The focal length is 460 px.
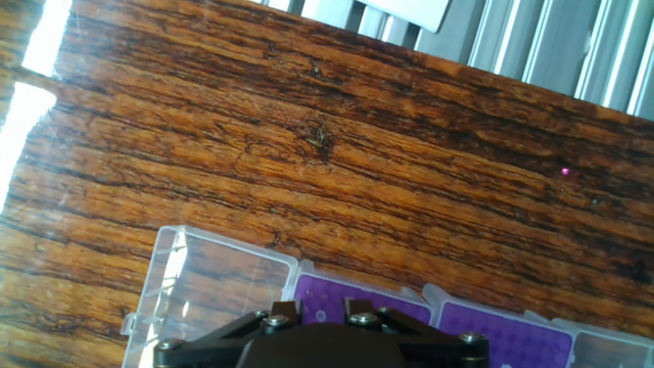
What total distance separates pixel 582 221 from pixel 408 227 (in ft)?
0.391

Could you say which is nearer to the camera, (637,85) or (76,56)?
(76,56)

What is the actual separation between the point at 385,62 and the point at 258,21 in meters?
0.088

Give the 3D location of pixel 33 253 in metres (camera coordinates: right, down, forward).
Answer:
(-0.191, 0.047, 0.298)

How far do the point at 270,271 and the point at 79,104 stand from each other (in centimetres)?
16.3

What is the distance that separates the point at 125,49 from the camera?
0.983 feet

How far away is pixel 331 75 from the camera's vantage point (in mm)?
306

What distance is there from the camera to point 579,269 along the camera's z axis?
1.033 ft

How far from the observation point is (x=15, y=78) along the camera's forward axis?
0.296 metres

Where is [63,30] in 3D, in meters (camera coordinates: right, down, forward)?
(-0.171, -0.096, 0.298)

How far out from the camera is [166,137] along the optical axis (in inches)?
11.87

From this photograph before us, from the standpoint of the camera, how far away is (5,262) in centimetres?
29.7

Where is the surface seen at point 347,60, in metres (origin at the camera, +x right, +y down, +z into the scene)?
(0.012, -0.079, 0.307)

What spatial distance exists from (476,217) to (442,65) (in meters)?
0.104

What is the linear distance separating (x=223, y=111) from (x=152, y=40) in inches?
2.52

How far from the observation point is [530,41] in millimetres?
315

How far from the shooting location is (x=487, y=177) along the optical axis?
1.024 feet

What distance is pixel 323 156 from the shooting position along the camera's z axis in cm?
30.7

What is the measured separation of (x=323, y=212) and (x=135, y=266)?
0.417 feet
